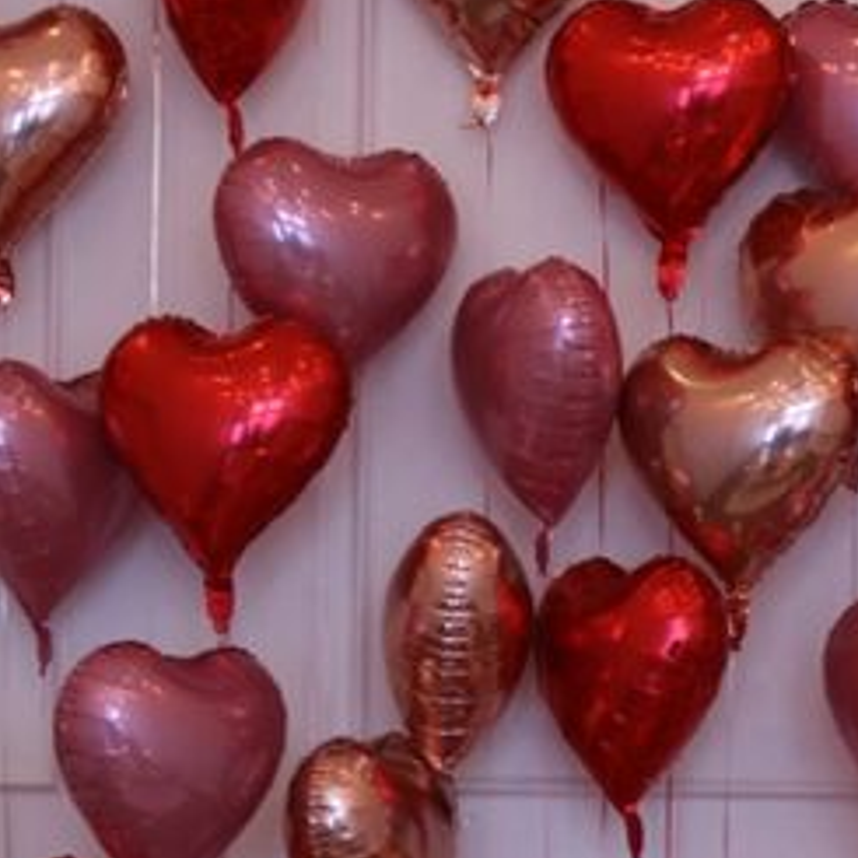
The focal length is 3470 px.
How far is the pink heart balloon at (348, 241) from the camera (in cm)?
377.3
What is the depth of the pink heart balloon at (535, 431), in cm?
374.0
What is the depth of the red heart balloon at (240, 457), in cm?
369.7
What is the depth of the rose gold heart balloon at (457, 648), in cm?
373.0
